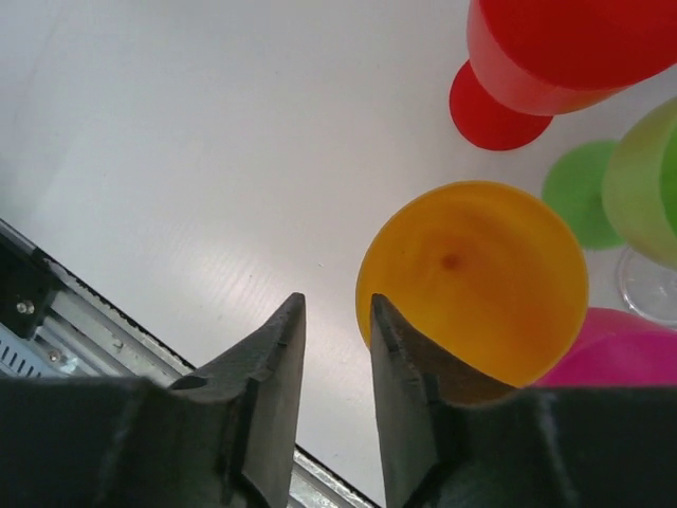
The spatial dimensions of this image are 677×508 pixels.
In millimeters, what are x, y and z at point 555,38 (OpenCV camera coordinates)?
(74, -75, 142)

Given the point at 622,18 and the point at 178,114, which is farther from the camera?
the point at 178,114

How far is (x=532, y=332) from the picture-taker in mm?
168

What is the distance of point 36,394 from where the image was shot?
0.03 metres

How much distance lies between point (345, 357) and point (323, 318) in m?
0.04

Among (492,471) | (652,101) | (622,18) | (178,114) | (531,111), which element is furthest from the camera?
(178,114)

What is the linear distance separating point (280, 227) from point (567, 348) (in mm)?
240

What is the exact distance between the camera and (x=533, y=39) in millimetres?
143

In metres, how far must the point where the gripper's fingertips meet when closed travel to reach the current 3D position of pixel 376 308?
0.03

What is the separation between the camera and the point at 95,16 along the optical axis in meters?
0.36

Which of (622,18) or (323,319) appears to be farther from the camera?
(323,319)

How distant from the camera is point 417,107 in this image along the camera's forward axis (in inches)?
12.22

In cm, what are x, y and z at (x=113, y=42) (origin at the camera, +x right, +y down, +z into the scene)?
(-19.9, -18.4, 35.7)

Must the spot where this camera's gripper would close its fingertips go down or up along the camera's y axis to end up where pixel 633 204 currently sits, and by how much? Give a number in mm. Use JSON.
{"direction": "up", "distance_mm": 36}

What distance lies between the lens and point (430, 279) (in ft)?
0.80

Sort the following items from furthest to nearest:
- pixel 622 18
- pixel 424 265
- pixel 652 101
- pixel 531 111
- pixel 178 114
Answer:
pixel 178 114 > pixel 652 101 > pixel 424 265 > pixel 531 111 > pixel 622 18

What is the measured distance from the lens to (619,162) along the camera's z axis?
17.5cm

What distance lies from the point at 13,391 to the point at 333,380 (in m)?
0.32

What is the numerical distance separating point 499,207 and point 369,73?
192mm

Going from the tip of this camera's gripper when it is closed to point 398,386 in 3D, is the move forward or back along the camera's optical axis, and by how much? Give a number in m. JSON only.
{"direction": "back", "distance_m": 0.070}

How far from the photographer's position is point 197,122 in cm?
34.7

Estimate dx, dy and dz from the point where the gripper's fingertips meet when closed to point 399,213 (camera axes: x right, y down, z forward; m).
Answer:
(0.023, -0.032, 0.004)

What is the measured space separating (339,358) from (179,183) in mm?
201

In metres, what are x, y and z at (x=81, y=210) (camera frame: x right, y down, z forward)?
(-0.240, -0.040, 0.377)

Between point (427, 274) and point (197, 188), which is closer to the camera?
point (427, 274)

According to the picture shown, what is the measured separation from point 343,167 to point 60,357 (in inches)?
12.84

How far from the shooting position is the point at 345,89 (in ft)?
1.05
